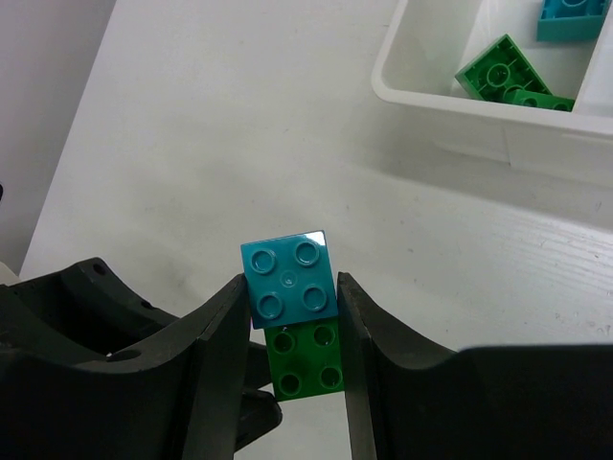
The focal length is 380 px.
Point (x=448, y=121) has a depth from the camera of 7 inches.
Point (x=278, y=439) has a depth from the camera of 11 inches.
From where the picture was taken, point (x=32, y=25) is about 19 inches away.
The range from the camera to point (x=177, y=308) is 14 inches.
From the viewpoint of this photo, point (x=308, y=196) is 12 inches away.
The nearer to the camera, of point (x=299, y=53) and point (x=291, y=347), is point (x=291, y=347).
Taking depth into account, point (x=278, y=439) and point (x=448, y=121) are 10 inches apart.
